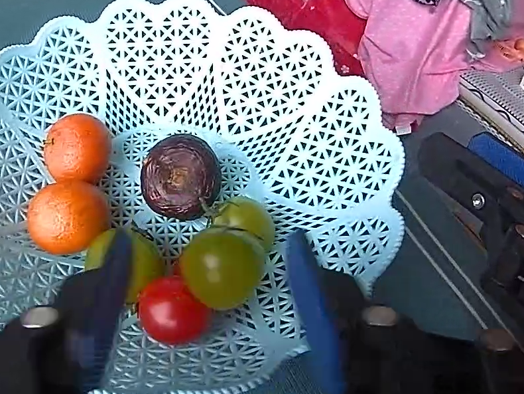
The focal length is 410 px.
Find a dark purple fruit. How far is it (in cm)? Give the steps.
Pixel: (180, 177)
Opposite edges: (181, 133), (181, 220)
Apparent size = 220 - 133 = 87 px
Physical size ≈ 4.2 cm
Depth = focal length × physical size / apparent size = 410 × 4.2 / 87 = 19.8 cm
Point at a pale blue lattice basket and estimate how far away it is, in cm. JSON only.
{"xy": [211, 20], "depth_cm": 24.6}
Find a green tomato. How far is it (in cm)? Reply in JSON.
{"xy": [223, 268], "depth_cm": 13.9}
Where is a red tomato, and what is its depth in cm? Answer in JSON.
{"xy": [173, 310], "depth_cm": 14.0}
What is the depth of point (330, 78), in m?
0.215
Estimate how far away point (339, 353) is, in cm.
7.0
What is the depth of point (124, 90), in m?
0.250
